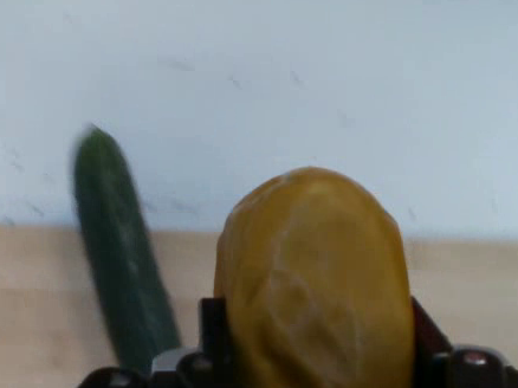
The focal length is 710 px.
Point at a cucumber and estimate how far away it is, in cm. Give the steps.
Position in the image: (120, 253)
Opposite edges: (86, 259), (149, 240)
Apparent size = √((149 - 86)² + (259 - 240)²) = 66 px
Real size ≈ 3.8 cm
Depth = focal length · real size / apparent size = 710 · 3.8 / 66 = 40.9 cm
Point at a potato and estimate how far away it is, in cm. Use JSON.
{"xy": [318, 302], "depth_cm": 15.1}
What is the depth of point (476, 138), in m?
0.46
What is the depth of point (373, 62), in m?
0.50
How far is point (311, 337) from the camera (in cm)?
15.0
